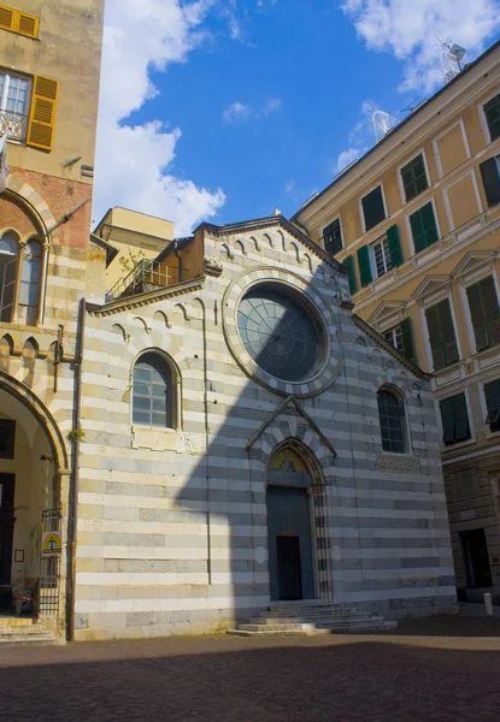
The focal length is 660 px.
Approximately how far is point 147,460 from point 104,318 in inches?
153

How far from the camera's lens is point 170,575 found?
1612cm

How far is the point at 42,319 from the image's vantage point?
55.0ft

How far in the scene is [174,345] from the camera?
719 inches

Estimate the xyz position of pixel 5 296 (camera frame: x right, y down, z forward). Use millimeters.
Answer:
(-6318, -1665, 17125)

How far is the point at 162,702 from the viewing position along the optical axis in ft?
24.7

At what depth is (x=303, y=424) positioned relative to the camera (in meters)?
19.8

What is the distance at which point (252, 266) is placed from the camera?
20984 mm

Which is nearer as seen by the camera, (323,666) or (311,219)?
(323,666)

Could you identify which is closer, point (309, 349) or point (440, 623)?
point (440, 623)

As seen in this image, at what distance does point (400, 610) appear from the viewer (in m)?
19.4

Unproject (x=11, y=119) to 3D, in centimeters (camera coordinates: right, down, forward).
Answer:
(-667, -676, 1855)

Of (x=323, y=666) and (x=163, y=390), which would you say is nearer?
(x=323, y=666)

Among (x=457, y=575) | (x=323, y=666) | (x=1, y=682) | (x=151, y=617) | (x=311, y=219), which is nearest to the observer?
(x=1, y=682)

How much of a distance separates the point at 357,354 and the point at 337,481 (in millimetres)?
4560

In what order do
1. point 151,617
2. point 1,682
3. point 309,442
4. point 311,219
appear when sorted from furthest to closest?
point 311,219
point 309,442
point 151,617
point 1,682

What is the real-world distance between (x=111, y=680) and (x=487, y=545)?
18051 mm

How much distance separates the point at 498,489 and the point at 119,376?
566 inches

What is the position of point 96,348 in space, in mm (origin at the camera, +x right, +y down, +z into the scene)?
(-3906, -323, 16922)

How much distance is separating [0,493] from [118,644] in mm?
7750

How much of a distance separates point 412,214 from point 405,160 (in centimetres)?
282

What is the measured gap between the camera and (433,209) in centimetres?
2752

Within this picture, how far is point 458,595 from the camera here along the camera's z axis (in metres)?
24.2
